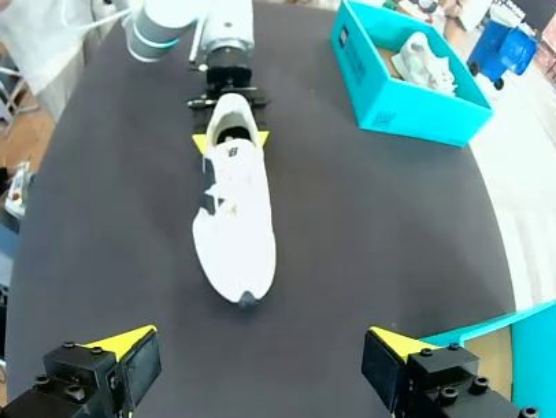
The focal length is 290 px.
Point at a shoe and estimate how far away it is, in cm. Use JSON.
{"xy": [233, 233], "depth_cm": 35.3}
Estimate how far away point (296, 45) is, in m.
0.636
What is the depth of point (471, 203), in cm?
50.8
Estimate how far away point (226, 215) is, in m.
0.359
